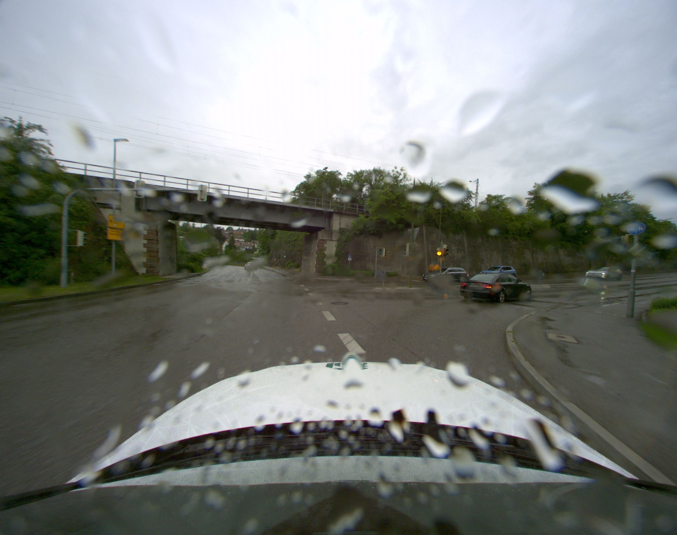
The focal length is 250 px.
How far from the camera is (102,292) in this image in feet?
46.3

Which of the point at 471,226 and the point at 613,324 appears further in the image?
the point at 471,226

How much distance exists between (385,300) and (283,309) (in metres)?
4.95

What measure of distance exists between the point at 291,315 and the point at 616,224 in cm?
6188

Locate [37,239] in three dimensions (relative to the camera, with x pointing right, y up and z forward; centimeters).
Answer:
(-1769, 150, 1467)

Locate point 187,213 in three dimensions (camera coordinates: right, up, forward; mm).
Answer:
(-16443, 5467, 26659)

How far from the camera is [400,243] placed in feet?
95.6

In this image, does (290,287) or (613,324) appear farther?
(290,287)

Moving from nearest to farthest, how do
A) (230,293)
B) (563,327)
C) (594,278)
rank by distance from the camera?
(563,327) → (230,293) → (594,278)

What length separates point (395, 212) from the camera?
1100 inches

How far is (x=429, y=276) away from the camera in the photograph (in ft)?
79.5

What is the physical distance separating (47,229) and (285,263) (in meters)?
36.0

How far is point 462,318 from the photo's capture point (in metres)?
7.86

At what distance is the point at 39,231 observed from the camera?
15.0 metres

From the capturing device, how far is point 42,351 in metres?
4.56

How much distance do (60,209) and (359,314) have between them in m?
19.4

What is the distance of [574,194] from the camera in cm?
3747

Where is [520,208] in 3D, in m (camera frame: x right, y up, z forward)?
(26.04, 8.40, 37.18)

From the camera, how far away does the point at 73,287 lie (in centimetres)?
1512

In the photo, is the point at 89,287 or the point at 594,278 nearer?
the point at 89,287

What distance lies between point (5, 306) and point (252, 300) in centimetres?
841

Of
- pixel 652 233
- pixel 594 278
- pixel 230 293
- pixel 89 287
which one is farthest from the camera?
pixel 652 233

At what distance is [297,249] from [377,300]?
123ft
